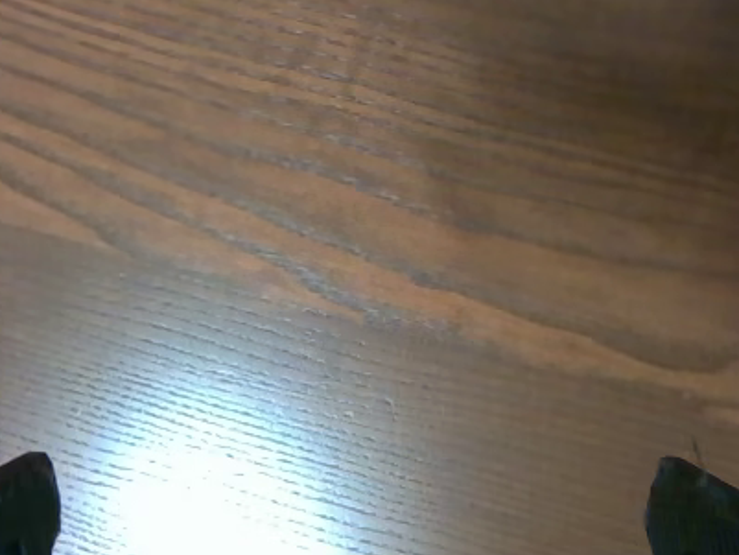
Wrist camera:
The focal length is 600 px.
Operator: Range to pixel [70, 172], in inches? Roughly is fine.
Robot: Approximately 10 in.
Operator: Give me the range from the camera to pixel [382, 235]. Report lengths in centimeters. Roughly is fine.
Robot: Maybe 24 cm.
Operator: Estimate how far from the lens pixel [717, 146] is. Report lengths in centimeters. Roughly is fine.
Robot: The depth is 23 cm.
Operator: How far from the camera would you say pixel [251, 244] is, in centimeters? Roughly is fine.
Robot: Around 24 cm.
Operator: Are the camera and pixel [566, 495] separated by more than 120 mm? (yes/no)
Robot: yes
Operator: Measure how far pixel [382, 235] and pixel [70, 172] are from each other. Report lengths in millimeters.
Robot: It's about 133 mm.
